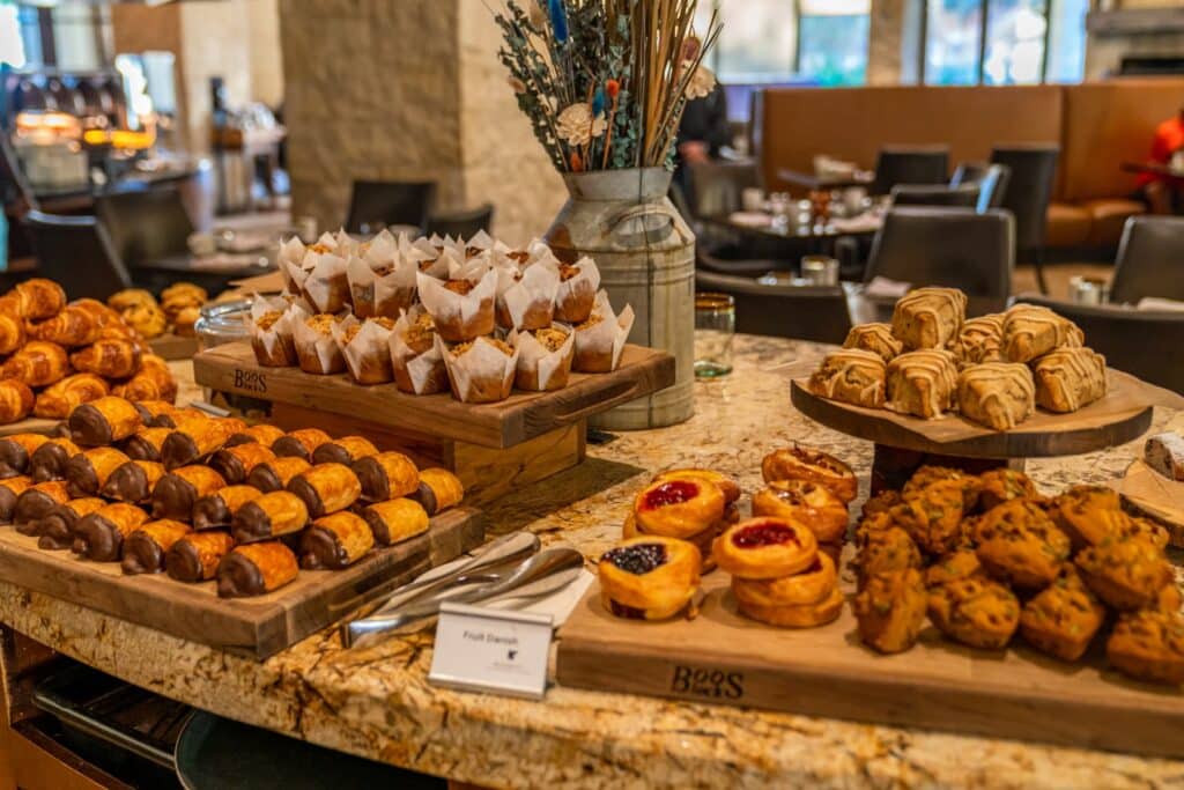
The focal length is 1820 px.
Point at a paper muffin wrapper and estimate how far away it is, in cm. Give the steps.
Location: (481, 371)
Edge pixels: (448, 373), (516, 368)
Span in pixels = √((516 − 448)² + (373 − 368)²) = 68 px
Physical span ≈ 6.2 cm
Distance = focal length × physical span ÷ span in pixels = 1820 × 6.2 ÷ 68 = 165.9 cm
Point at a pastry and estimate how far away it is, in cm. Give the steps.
Location: (766, 548)
Edge pixels: (712, 551), (818, 546)
Span in pixels = √((818 − 712)² + (551 − 546)²) = 106 px
Physical span ≈ 8.2 cm
Distance = focal length × physical span ÷ span in pixels = 1820 × 8.2 ÷ 106 = 140.8 cm
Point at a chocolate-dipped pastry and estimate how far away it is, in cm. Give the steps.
Location: (197, 442)
Edge pixels: (160, 458), (242, 421)
Span in pixels = √((242 − 160)² + (458 − 421)²) = 90 px
Physical span ≈ 8.1 cm
Distance = focal length × physical span ÷ span in pixels = 1820 × 8.1 ÷ 90 = 163.8 cm
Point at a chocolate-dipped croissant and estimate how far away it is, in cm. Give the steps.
Location: (256, 570)
Edge pixels: (217, 582), (295, 556)
Span in pixels = √((295 − 217)² + (582 − 556)²) = 82 px
Physical span ≈ 6.5 cm
Distance = focal length × physical span ÷ span in pixels = 1820 × 6.5 ÷ 82 = 144.3 cm
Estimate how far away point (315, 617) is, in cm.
148.7
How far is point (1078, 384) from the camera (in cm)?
157.7
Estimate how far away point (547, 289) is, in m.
1.730
